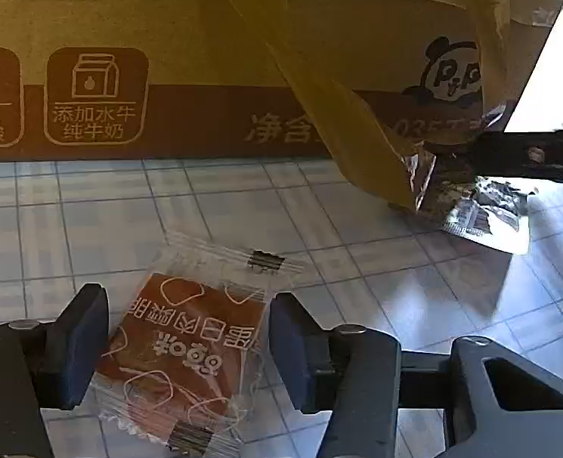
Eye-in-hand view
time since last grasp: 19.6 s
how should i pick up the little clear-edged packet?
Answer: gently, without crushing it
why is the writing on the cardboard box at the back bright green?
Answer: it isn't green, the writing on the box is a pale tan colour.
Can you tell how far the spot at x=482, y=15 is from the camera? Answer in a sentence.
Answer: Along the camera's viewing axis, the spot at x=482, y=15 is 20.9 cm out.
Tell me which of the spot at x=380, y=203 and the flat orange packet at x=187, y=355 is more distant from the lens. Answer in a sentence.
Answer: Between the spot at x=380, y=203 and the flat orange packet at x=187, y=355, the greater distance from the camera belongs to the spot at x=380, y=203.
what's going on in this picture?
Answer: a dark gripper is reaching toward a small wrapped item on a checked surface, with a brown printed box behind it.
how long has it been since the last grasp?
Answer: it's been 19.6 s since the last grasp.
